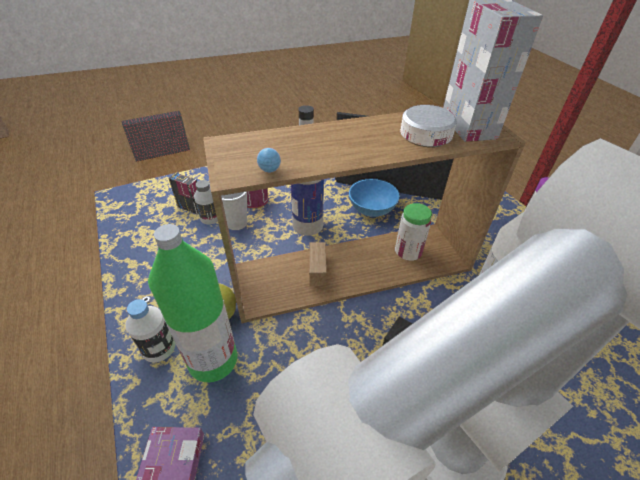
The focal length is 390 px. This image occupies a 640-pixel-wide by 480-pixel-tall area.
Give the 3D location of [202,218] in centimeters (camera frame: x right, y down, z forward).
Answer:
(-28.7, -5.3, 94.3)

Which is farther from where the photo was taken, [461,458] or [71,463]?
[71,463]

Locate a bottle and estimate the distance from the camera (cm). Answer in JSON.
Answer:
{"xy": [149, 331], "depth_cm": 63.1}

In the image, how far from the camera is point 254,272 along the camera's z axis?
829 millimetres

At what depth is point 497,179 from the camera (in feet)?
2.296

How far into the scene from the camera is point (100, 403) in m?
1.241

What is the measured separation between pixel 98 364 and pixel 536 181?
184.7cm

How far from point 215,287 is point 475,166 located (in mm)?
540

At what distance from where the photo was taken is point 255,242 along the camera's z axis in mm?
908

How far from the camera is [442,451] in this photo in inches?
20.70

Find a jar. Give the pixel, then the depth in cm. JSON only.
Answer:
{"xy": [413, 231], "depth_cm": 79.2}

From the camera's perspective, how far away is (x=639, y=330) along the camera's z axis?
29.34 inches

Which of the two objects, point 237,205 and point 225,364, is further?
point 237,205

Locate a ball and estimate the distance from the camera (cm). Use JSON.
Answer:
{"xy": [268, 160], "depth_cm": 53.7}

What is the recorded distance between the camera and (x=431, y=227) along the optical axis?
93.9 centimetres

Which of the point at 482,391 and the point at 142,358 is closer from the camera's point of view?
the point at 482,391

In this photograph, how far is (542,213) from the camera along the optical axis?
308 millimetres

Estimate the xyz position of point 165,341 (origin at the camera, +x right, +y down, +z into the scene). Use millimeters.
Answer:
(-269, 177, 672)

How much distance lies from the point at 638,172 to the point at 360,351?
0.523m

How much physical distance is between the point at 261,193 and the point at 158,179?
33.2cm
